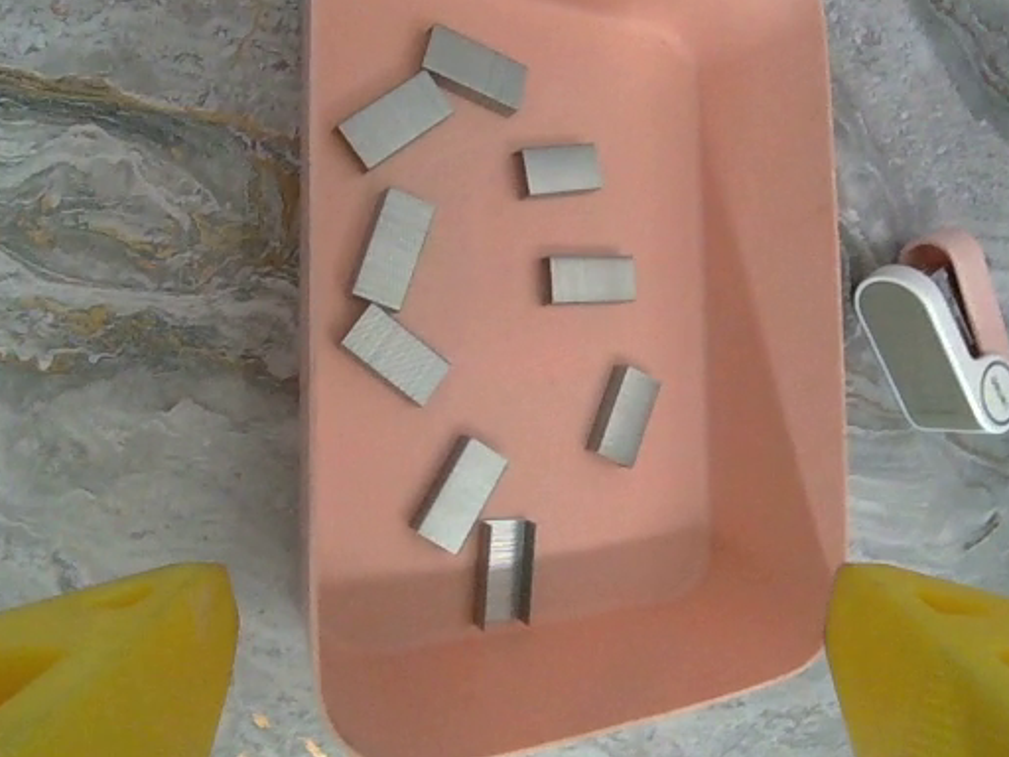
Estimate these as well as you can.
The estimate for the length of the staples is 3 centimeters.
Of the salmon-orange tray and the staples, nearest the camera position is the staples.
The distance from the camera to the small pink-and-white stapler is 24 centimeters.
